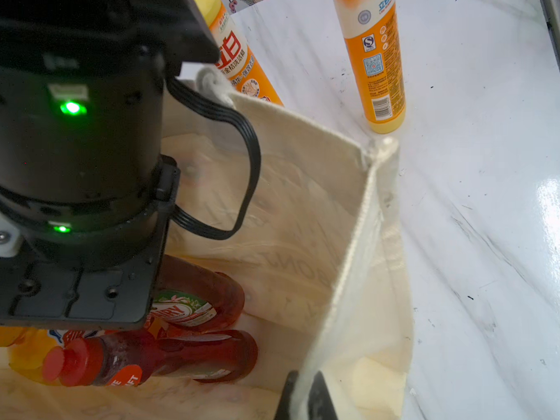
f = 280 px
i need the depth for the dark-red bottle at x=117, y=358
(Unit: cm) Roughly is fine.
It's about 21cm away.

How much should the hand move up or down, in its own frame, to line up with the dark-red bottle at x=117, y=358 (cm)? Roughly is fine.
Go 8cm down.

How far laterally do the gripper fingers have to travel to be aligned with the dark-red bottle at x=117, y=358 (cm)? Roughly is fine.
About 14cm to the left.

